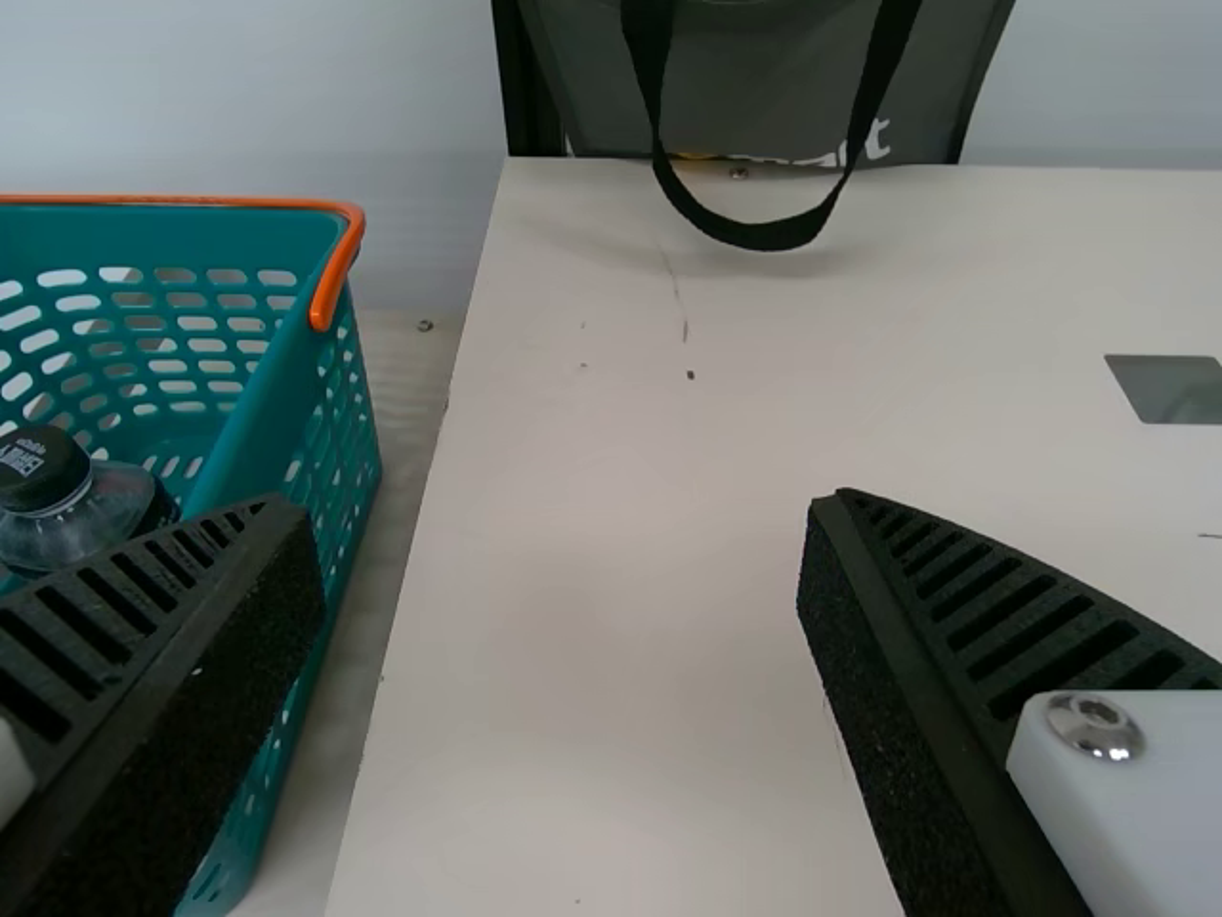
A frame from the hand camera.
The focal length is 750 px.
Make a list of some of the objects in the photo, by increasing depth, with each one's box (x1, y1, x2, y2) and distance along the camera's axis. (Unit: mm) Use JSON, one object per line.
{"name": "clear plastic bottle", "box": [0, 426, 179, 579], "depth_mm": 339}
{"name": "dark gray tote bag", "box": [519, 0, 1012, 250], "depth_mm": 418}
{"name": "teal plastic basket", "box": [0, 199, 380, 917], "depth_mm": 507}

